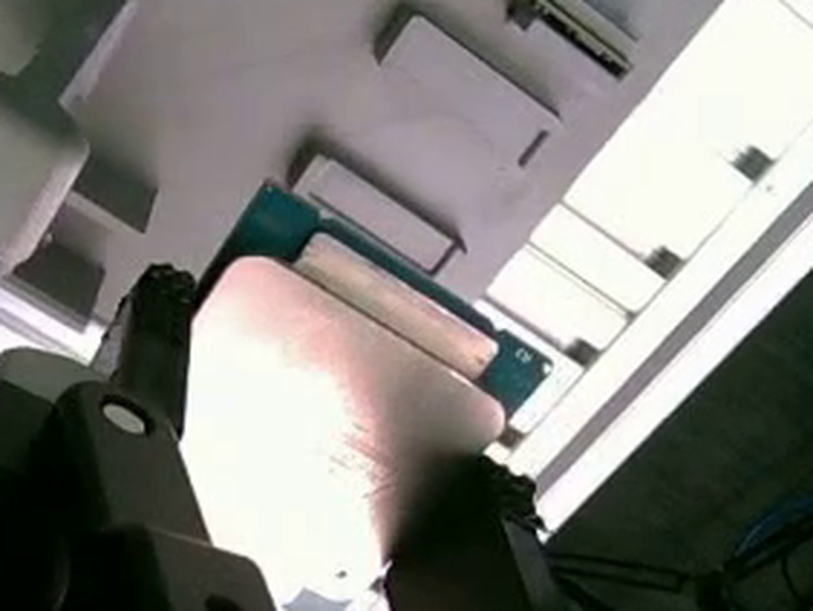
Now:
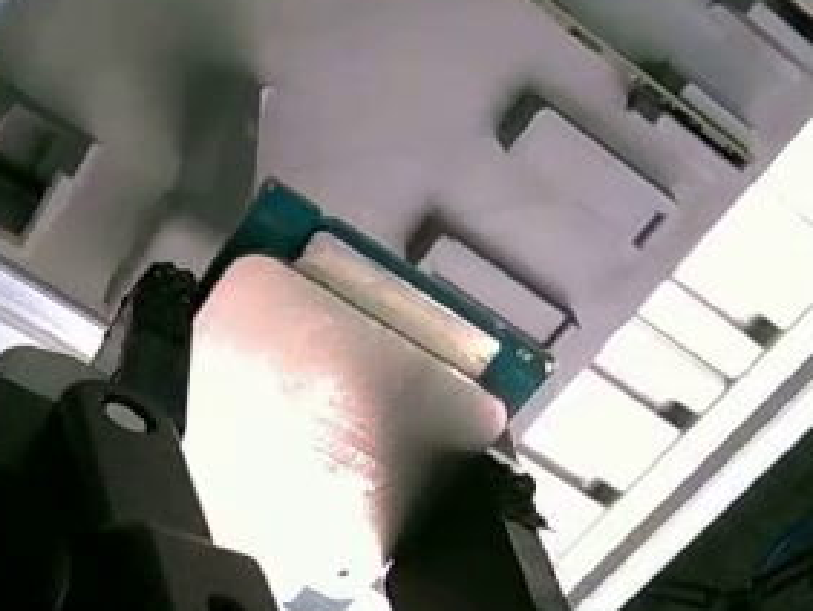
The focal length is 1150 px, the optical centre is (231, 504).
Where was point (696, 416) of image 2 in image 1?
[598, 352]
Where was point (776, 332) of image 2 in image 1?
[678, 263]
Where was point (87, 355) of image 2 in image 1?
out of view
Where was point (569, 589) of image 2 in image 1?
hidden
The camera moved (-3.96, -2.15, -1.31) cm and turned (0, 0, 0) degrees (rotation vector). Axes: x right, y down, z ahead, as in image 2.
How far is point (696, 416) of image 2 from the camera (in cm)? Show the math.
In image 1: (598, 352)
Lens distortion: small
Corrected for the turn = (598, 352) rotated by (0, 0, 0) degrees = (598, 352)
Shift in x = 598 − 696 = -98 px
Pixels from centre = 598 − 231 = 367 px
Depth = (focal length × move right − pixels from centre × move ahead) / shift = (1150 × (-3.96) − 367 × (-1.31)) / (-98) = (-4554 − (-480.77)) / (-98) = -4073.23 / (-98) = 41.6 cm
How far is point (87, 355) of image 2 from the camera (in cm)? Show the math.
In image 1: out of view, so can't triangulate
Depth ≈ 40.2 cm
